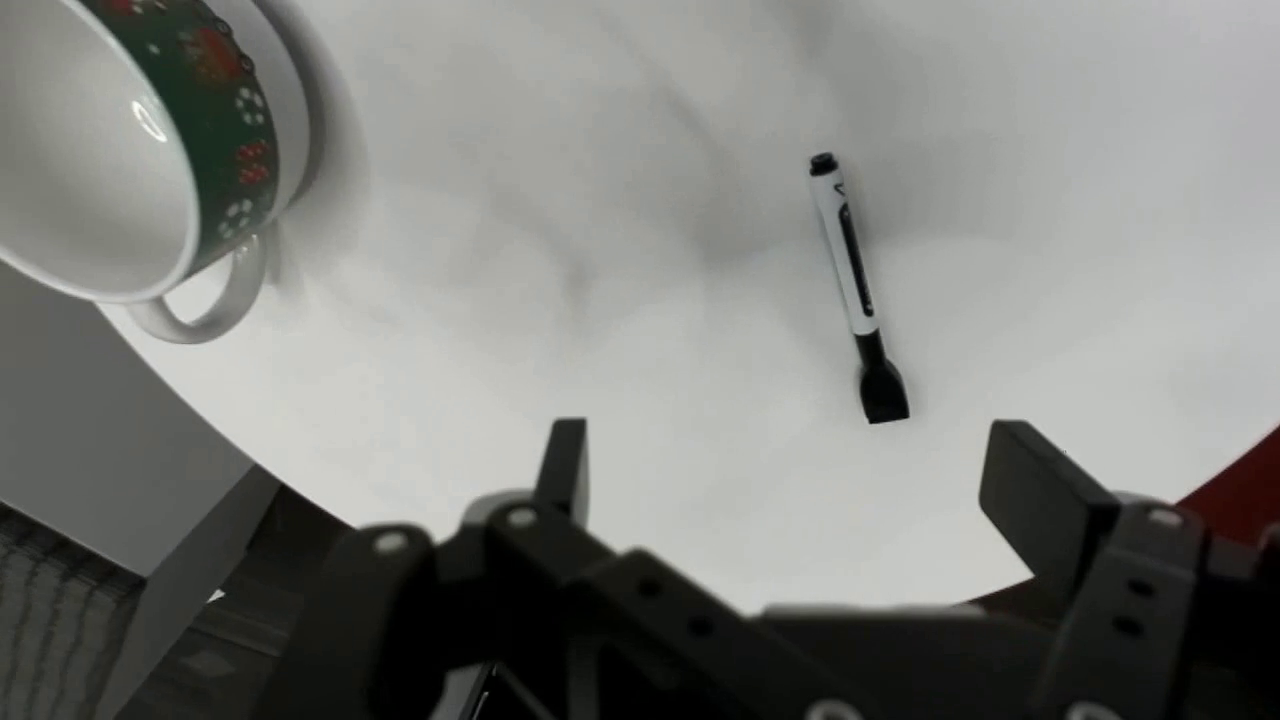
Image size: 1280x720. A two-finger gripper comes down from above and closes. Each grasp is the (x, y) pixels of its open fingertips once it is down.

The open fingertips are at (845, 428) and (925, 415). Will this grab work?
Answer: No

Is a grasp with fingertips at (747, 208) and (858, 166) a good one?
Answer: No

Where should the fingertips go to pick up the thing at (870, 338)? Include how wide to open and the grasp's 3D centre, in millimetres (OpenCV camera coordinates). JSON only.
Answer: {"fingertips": [[812, 304], [900, 287]], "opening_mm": 34, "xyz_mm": [82, -26, 290]}

